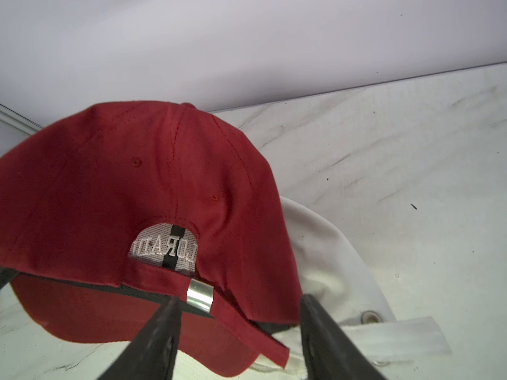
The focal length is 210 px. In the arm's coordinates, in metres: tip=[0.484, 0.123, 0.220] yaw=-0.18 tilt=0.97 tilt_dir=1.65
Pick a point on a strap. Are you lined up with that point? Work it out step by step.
Strap: pixel (246, 328)
Going straight down, the gripper lands at: (262, 304)
Error right in the image ≈ -0.014 m
Error up in the image ≈ -0.013 m
Image right, in the arm's axes = (cos(yaw), sin(yaw)) = (cos(-0.18), sin(-0.18)) = (0.984, -0.179)
Image up, in the arm's axes = (-sin(yaw), cos(yaw)) = (0.179, 0.984)
Move = error right × image right + error up × image up = -0.014 × (0.984, -0.179) + (-0.013) × (0.179, 0.984) = (-0.016, -0.010) m
Target = tip + move = (0.484, 0.123) + (-0.016, -0.010) = (0.468, 0.113) m
Distance to move = √((-0.016)² + (-0.010)²) = 0.019 m
Lined up (within 0.02 m)? 0.019 < 0.02, so yes
